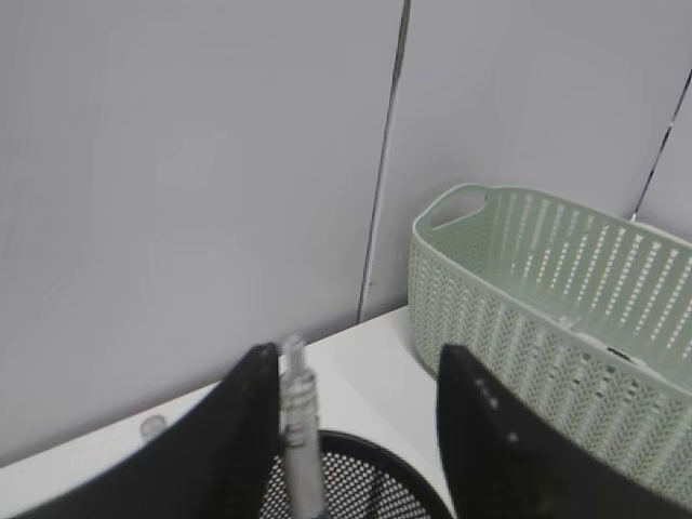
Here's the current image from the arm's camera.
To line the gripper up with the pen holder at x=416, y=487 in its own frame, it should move 0.02 m right and 0.06 m down.
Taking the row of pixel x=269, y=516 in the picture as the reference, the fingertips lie above it.
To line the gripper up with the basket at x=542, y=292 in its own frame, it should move 0.15 m right and 0.11 m down.
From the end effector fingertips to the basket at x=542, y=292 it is 0.32 m.
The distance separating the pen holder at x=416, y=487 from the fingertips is 0.06 m.
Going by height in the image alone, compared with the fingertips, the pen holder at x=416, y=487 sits lower.
